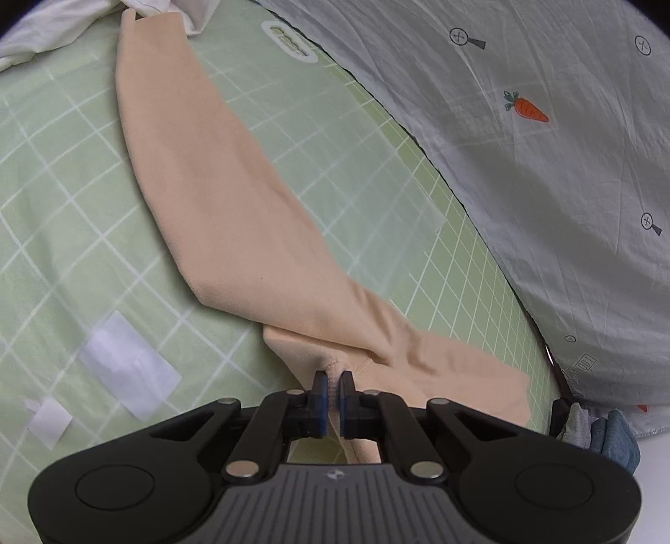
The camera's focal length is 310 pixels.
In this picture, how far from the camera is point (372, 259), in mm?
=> About 298 millimeters.
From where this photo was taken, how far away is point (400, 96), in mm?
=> About 395 millimeters.
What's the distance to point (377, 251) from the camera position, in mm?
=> About 305 millimeters.
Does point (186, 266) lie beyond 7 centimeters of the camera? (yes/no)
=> Yes.
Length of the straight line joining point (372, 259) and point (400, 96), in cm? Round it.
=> About 30 centimeters.
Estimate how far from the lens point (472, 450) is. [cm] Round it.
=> About 7 centimeters.
